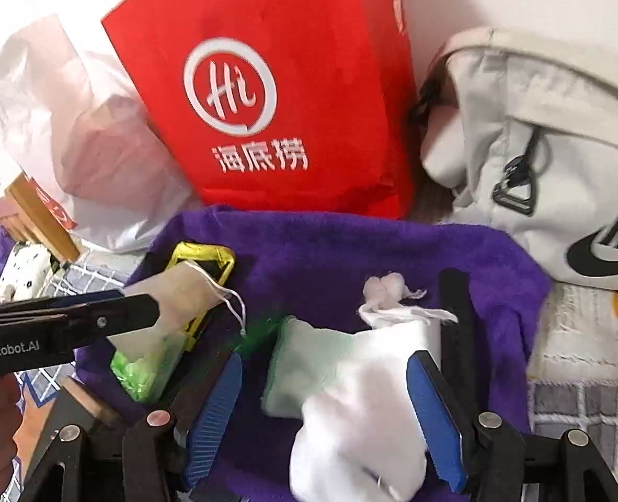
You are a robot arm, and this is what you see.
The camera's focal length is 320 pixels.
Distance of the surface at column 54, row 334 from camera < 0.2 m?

yes

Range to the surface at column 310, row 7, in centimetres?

15.3 cm or so.

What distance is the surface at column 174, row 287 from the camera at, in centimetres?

Close to 24.0 cm.

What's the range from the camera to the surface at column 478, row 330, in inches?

6.8 in or so.

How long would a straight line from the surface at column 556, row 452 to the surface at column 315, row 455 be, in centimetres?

Around 9.6 cm, point to point.

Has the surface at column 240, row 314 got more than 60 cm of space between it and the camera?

no

